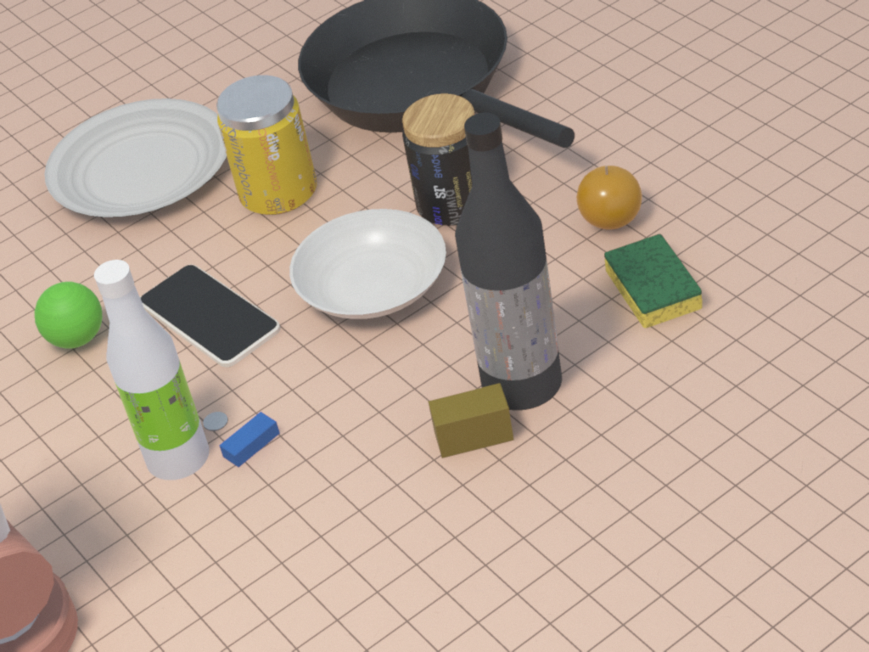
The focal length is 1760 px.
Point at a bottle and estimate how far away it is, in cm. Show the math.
Position in the image: (506, 277)
Endpoints: (461, 268), (545, 254)
Apparent size = sqrt((545 - 461)**2 + (268 - 254)**2) = 85 px
Real size ~ 7.4 cm
Distance from the camera = focal length * real size / apparent size = 1760 * 7.4 / 85 = 153.2 cm
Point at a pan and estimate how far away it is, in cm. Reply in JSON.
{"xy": [412, 63], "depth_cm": 203.7}
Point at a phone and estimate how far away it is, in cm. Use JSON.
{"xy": [210, 315], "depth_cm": 176.1}
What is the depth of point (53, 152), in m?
1.976
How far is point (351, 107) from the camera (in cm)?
199.1
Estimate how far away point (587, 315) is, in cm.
169.5
